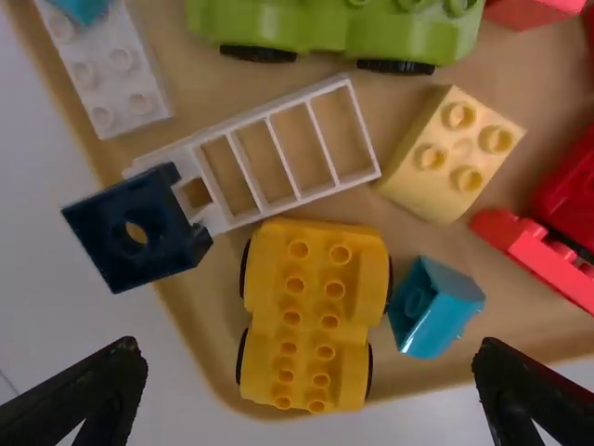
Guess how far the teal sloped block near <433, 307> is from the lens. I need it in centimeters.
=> 14.7 cm
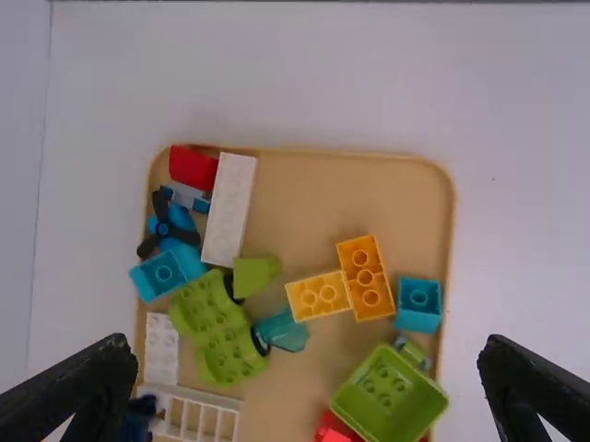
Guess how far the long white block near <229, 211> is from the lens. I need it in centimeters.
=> 31.2 cm
